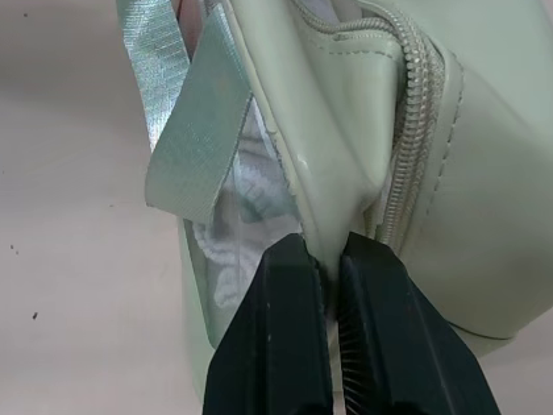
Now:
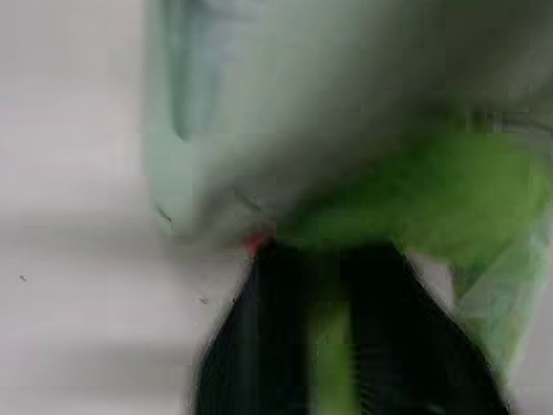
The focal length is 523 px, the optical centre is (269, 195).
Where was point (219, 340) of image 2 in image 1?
on the gripper
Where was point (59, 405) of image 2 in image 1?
out of view
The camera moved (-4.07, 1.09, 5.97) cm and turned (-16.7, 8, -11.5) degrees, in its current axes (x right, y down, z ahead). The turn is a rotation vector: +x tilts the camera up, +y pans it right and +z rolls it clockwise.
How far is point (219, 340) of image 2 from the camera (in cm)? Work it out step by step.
Match in image 1: it moves with the camera, so can't triangulate
Estimated depth ~ 7.2 cm
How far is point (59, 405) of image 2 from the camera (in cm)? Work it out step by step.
Match in image 1: out of view, so can't triangulate
Estimated depth ~ 12.8 cm
